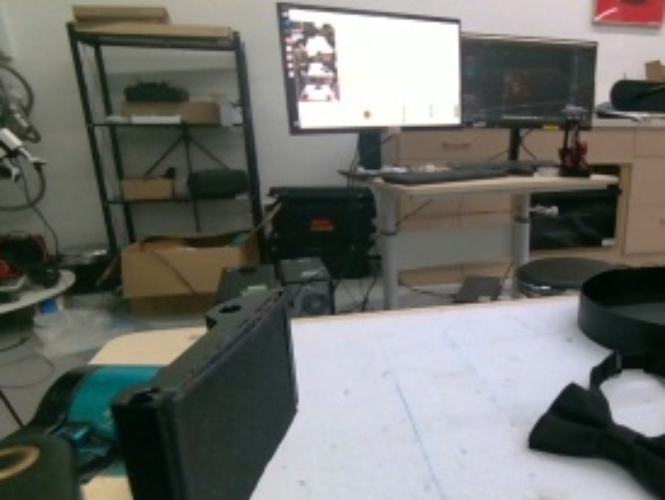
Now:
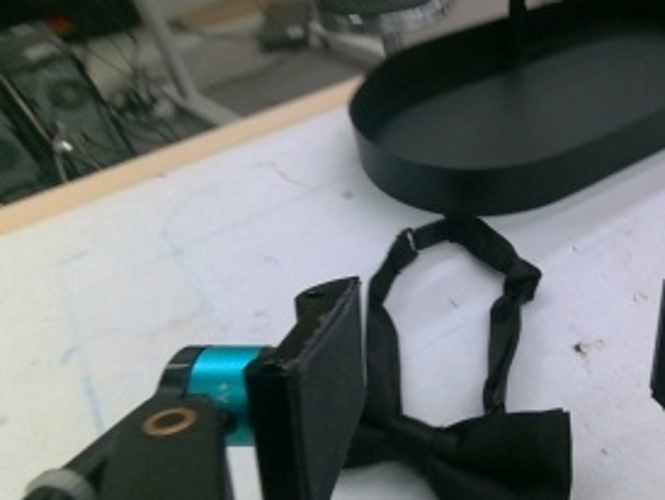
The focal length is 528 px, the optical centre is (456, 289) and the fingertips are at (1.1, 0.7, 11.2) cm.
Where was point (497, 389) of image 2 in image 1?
out of view
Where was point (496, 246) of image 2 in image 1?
out of view
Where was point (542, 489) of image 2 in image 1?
out of view
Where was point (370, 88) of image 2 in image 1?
[594, 283]
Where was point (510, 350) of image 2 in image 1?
out of view
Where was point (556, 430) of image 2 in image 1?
out of view
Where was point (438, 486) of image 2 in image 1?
[638, 469]
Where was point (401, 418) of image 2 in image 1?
[615, 426]
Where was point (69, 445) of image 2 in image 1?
[387, 410]
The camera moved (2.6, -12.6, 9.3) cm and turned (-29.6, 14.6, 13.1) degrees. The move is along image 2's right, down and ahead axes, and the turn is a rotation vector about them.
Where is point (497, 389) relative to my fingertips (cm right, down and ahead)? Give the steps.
Match in image 1: out of view, so can't triangulate
Depth ≈ 19.4 cm
Right of the camera = (x − centre x) × depth / focal length = (497 − 456) × 19.4 / 528 = 1.5 cm
Down from the camera = (y − centre y) × depth / focal length = (389 − 289) × 19.4 / 528 = 3.7 cm
Offset = (right, down, depth) − fingertips = (1.5, 3.7, 19.4) − (1.1, 0.7, 11.2) = (0.4, 3.0, 8.2) cm
Between the fingers? no
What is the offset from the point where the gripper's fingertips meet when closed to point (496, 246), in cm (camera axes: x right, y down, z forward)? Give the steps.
Match in image 1: out of view, so can't triangulate
Depth ≈ 24.1 cm
Right of the camera = (x − centre x) × depth / focal length = (496 − 456) × 24.1 / 528 = 1.8 cm
Down from the camera = (y − centre y) × depth / focal length = (246 − 289) × 24.1 / 528 = -2.0 cm
Offset = (right, down, depth) − fingertips = (1.8, -2.0, 24.1) − (1.1, 0.7, 11.2) = (0.7, -2.7, 12.9) cm
Between the fingers? no
